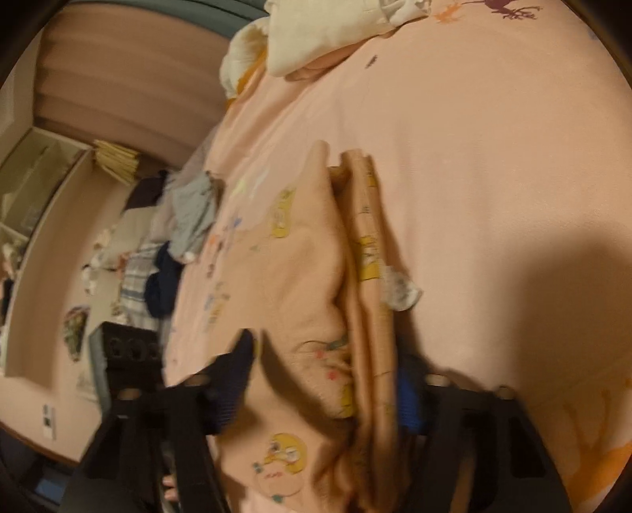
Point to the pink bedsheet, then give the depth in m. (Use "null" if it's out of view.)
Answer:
column 494, row 166, 0.078 m
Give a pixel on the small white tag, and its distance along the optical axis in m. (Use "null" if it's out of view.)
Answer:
column 399, row 292, 0.102 m
